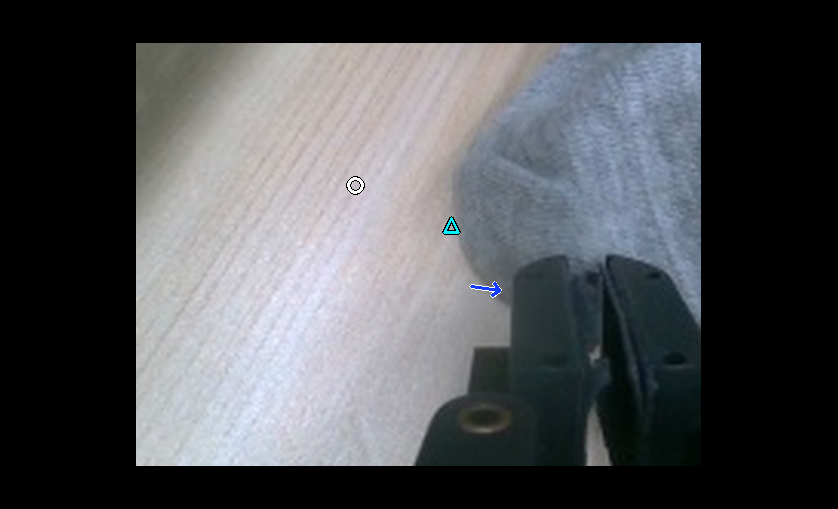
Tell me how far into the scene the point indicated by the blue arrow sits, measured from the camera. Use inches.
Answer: 4.2
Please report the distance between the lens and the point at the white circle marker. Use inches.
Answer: 4.9
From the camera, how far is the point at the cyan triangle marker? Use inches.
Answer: 4.6
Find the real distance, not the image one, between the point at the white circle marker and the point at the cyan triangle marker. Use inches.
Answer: 0.8
